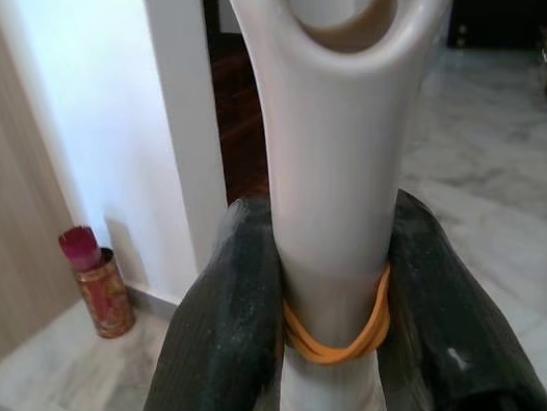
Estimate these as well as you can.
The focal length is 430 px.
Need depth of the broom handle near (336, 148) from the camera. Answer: 5.8 centimeters
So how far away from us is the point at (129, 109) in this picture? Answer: 84.9 centimeters
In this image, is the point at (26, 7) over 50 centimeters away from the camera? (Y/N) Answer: Y
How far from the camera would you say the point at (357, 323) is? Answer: 7.3 centimeters
